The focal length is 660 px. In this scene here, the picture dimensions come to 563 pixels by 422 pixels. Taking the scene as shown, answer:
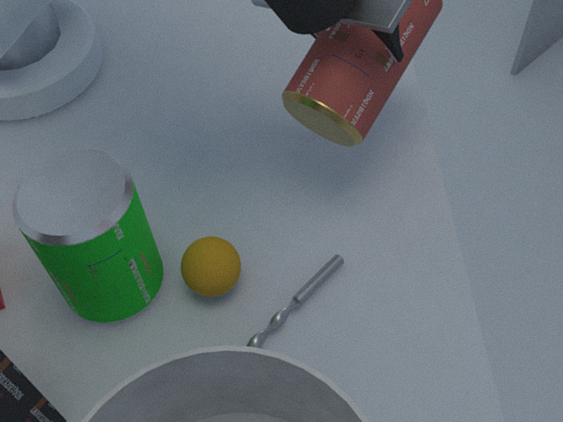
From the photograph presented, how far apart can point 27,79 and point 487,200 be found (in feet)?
3.291

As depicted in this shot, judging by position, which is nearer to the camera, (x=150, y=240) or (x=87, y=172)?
(x=87, y=172)

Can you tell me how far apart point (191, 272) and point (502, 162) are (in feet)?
3.583

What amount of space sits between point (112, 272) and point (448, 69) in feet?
4.292

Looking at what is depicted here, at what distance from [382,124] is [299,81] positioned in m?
0.147

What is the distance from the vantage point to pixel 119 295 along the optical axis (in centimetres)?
44.4

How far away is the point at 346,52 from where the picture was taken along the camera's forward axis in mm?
440

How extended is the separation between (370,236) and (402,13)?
17.8 centimetres

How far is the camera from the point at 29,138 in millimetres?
582

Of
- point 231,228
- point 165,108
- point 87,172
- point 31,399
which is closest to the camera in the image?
point 31,399

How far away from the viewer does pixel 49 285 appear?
0.494 metres

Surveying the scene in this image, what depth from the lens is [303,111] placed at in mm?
459

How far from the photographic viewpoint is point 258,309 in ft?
1.558

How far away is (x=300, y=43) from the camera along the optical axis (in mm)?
640

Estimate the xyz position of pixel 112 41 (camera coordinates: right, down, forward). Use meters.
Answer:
(-0.166, -0.166, 0.653)

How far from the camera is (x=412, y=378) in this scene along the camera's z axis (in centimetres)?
44.1

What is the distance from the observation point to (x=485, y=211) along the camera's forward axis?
1.330 m

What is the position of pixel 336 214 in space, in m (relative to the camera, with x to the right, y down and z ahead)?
(0.043, 0.002, 0.521)

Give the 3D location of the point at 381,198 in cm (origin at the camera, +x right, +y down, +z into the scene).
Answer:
(7.9, -1.0, 52.8)

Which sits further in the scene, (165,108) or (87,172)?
(165,108)

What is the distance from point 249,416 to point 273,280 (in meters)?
0.102

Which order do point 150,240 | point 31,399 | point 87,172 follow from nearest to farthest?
point 31,399 < point 87,172 < point 150,240

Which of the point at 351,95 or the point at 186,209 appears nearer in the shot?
the point at 351,95
